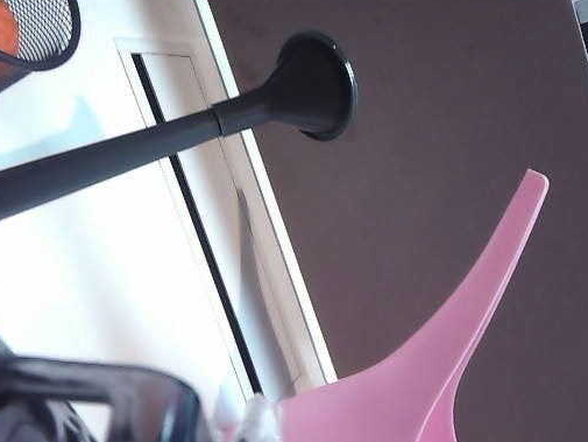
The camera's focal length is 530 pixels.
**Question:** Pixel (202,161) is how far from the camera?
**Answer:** Roughly 53.8 centimeters.

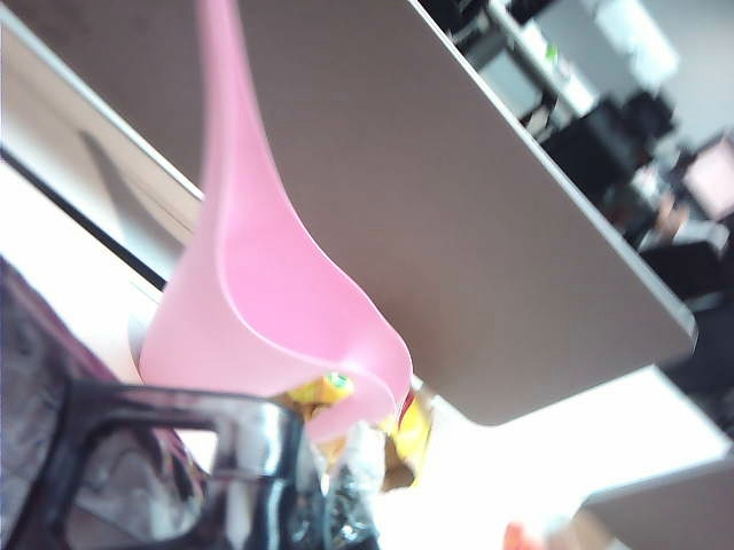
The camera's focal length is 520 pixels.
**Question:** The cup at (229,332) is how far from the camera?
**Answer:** Roughly 37.0 centimeters.

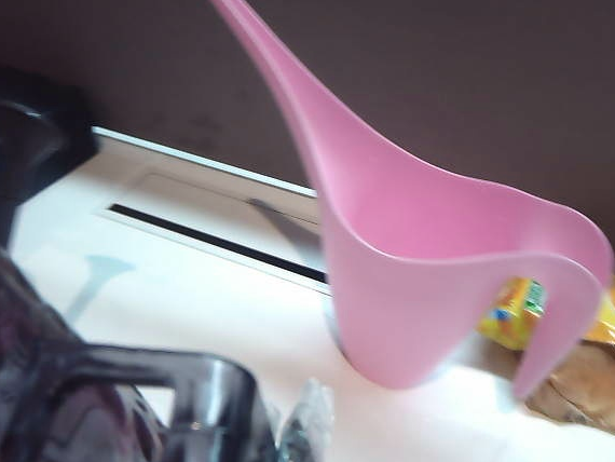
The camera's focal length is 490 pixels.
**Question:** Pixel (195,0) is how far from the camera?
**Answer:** Roughly 54.6 centimeters.

